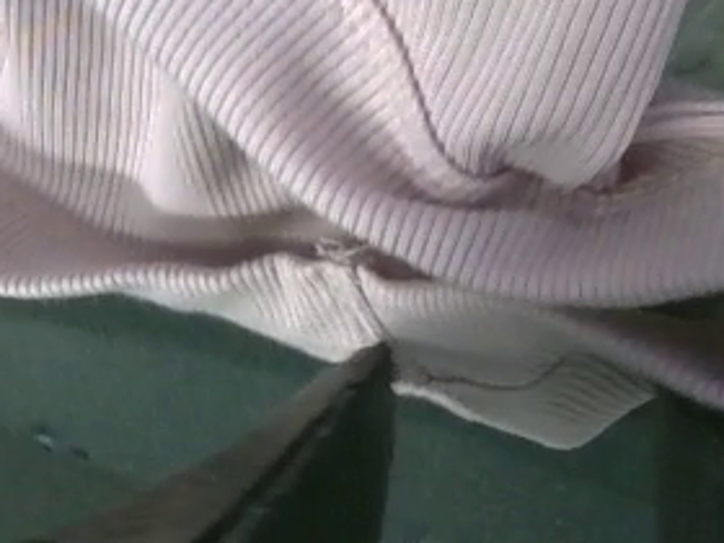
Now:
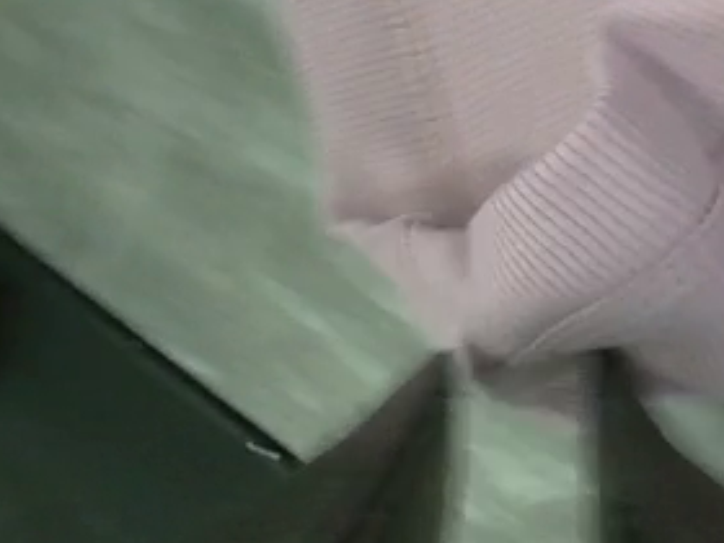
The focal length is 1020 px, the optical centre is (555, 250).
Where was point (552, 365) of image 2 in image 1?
moved
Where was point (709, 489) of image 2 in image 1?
on the gripper
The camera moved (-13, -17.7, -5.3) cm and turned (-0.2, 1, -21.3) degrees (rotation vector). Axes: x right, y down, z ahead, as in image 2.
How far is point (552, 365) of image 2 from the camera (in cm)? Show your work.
Same point in image 1: it moved, so can't triangulate
Depth by eye ≈ 14.4 cm
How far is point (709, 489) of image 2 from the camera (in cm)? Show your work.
Same point in image 1: it moves with the camera, so can't triangulate
Depth by eye ≈ 9.3 cm
